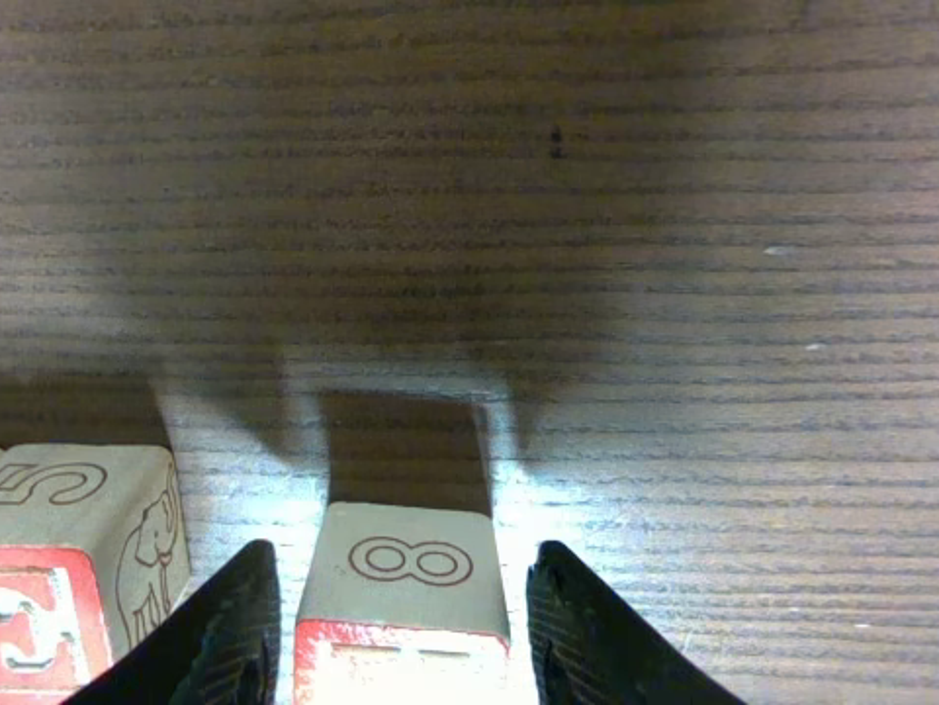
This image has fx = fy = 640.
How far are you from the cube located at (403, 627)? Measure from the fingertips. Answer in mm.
About 9 millimeters from the cube located at (403, 627).
